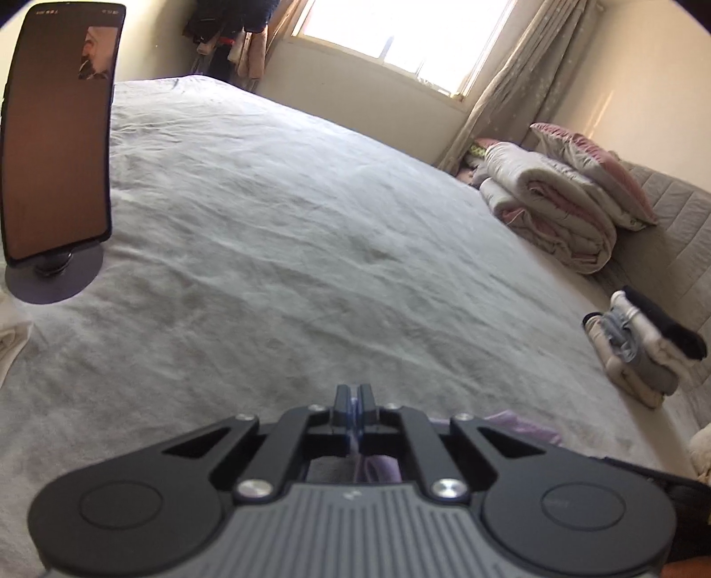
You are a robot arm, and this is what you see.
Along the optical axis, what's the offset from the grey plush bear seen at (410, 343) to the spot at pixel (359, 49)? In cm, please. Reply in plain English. I don't see a grey plush bear.
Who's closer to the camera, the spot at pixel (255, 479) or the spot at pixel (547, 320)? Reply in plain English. The spot at pixel (255, 479) is nearer.
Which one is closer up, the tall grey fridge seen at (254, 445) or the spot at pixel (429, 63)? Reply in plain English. There isn't a tall grey fridge in this view.
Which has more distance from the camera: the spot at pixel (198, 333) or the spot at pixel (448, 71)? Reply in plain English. It would be the spot at pixel (448, 71).
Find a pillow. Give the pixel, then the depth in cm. (601, 164), 81.1 centimeters
